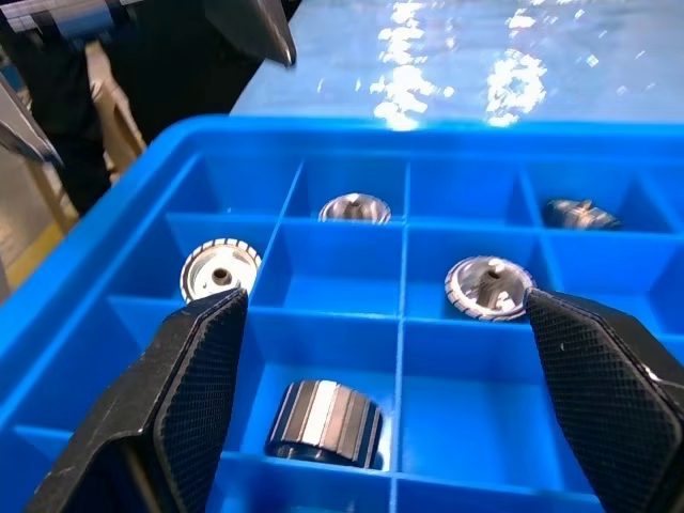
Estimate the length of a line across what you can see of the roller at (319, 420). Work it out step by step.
Real size ≈ 3.3 cm
Opposite edges: (276, 415), (381, 428)
Apparent size = √((381 − 276)² + (428 − 415)²) = 106 px
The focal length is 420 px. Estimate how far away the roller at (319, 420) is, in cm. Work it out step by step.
Distance from the camera = focal length × real size / apparent size = 420 × 3.3 / 106 = 13.1 cm
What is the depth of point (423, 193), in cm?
20.5
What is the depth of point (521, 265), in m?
0.17
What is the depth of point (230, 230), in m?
0.18
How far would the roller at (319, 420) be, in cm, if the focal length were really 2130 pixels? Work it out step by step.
Distance from the camera = focal length × real size / apparent size = 2130 × 3.3 / 106 = 66.3 cm
